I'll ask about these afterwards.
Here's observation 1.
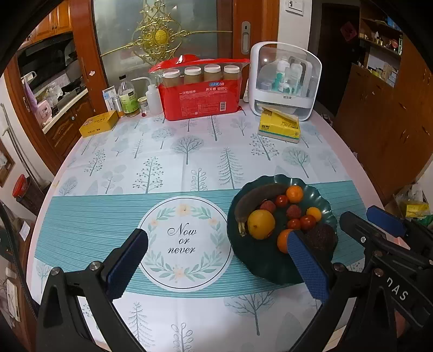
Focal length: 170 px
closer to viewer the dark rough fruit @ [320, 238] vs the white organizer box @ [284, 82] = The dark rough fruit.
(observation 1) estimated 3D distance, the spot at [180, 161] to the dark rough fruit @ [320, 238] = 0.381 m.
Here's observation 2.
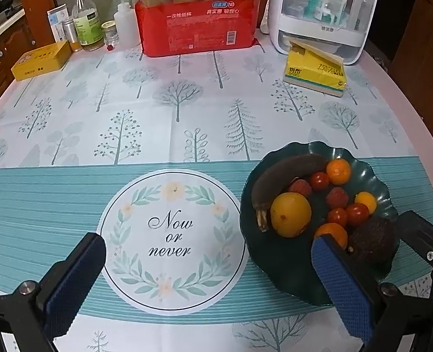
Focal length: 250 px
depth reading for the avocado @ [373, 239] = 0.249 m.
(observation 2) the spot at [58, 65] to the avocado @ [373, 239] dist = 0.780 m.
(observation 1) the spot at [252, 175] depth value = 0.404 m.
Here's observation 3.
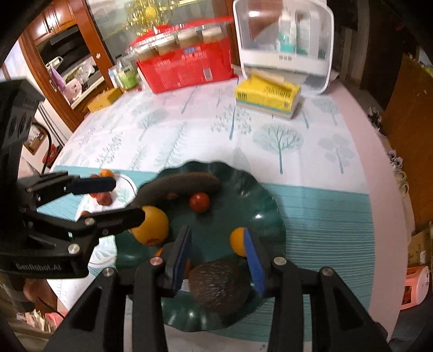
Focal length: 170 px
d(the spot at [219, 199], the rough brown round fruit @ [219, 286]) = 0.128 m.
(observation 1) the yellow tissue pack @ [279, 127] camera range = 0.464 m.
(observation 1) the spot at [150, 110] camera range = 0.608 m.
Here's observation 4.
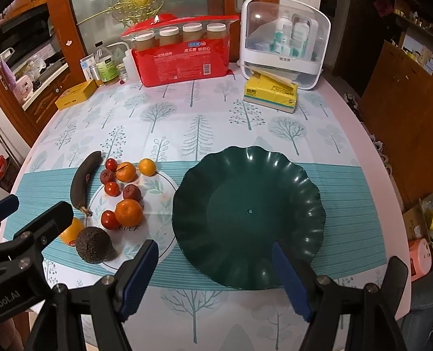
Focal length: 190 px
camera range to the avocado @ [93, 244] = 0.212 m.
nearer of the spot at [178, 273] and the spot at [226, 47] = The spot at [178, 273].
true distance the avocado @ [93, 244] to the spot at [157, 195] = 0.141 m.
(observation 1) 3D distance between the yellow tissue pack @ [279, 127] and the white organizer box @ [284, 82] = 0.210 m.
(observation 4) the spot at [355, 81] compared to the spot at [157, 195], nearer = The spot at [157, 195].
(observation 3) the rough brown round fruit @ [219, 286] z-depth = 0.135 m.
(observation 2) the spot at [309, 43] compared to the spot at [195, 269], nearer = The spot at [195, 269].
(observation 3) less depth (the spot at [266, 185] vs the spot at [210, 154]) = The spot at [266, 185].
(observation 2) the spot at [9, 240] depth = 0.279 m.
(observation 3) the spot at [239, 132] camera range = 0.312 m.
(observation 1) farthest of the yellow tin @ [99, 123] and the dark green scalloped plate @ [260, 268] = The yellow tin.
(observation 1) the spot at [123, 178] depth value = 0.406 m.
